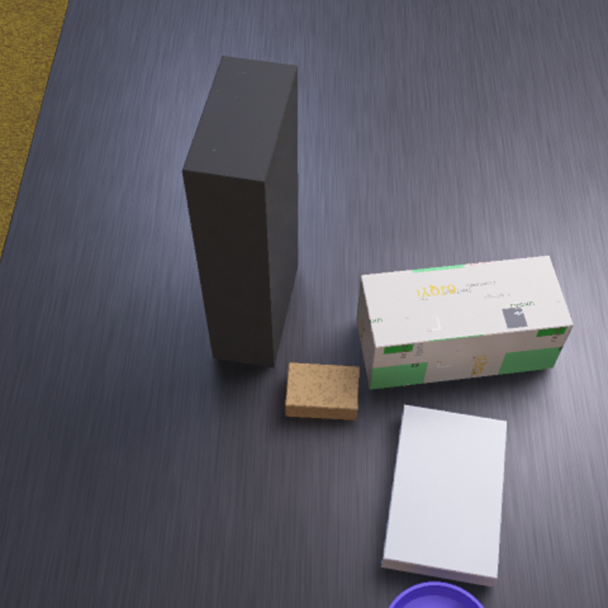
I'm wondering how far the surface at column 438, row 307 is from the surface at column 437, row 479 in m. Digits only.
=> 0.14
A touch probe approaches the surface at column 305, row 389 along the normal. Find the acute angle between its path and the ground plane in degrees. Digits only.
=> 90
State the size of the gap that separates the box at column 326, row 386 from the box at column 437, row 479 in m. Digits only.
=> 0.04
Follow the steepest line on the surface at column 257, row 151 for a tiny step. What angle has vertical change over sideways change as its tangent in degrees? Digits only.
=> 0
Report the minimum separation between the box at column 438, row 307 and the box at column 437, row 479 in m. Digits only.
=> 0.03
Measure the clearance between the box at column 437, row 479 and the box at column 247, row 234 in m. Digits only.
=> 0.12
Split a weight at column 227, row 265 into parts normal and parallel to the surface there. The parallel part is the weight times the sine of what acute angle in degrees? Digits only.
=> 90
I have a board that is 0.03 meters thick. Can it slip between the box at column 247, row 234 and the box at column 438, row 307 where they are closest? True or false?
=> true
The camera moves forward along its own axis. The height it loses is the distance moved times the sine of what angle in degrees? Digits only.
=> 56
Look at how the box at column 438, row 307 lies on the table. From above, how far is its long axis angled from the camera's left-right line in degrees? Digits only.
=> 7
